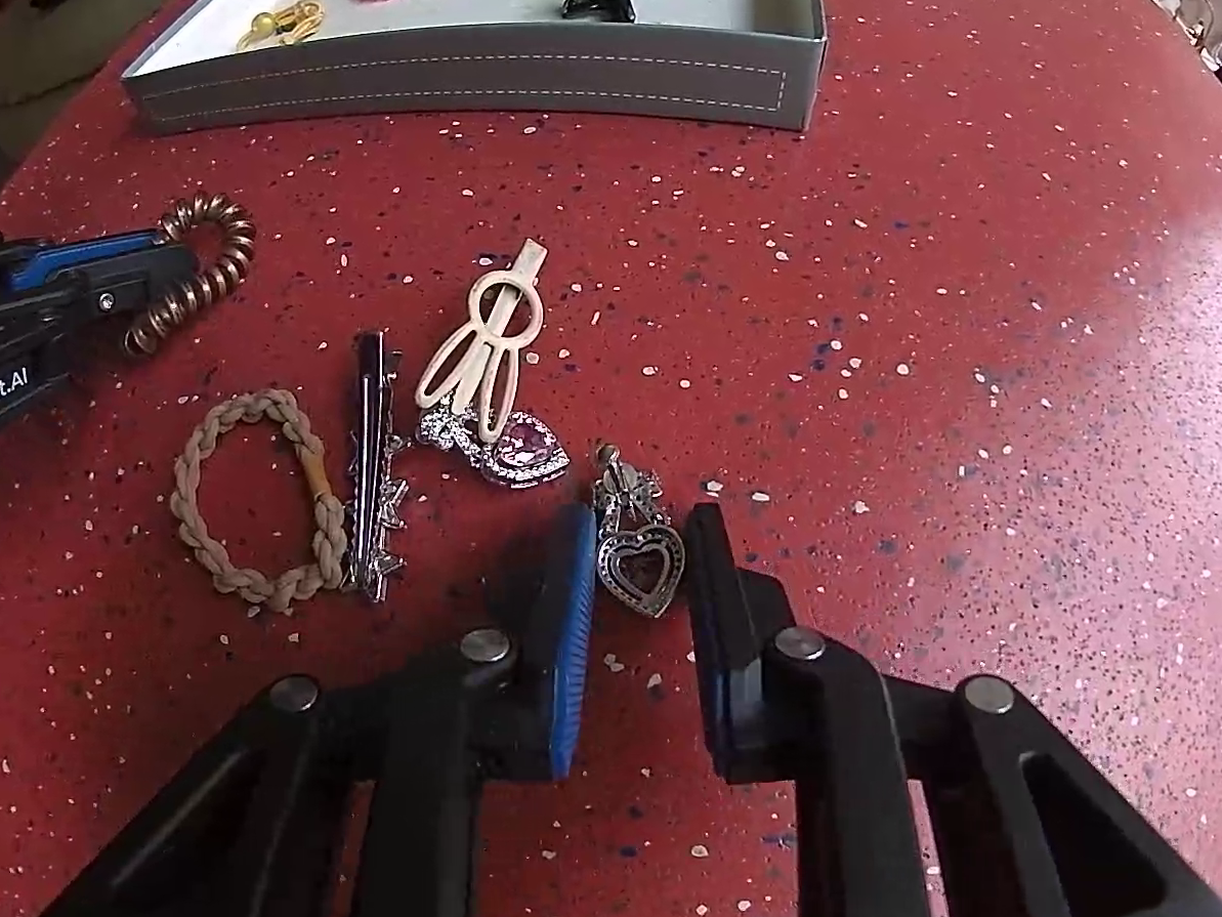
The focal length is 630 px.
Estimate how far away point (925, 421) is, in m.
0.14
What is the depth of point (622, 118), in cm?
20.2
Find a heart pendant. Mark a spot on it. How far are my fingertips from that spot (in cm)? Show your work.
Where the fingertips would meet: pixel (640, 542), depth ≈ 12.9 cm
Heart pendant: pixel (643, 563), depth ≈ 12.7 cm
Forward = object depth - fingertip depth = 12.7 - 12.9 = -0.2 cm
Right of the fingertips ≈ 0.1 cm
Down from the fingertips ≈ 0.4 cm
Total distance = sqrt(forward^2 + right^2 + down^2) = sqrt((-0.2)^2 + 0.1^2 + 0.4^2) = 0.5 cm
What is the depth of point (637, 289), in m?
0.17
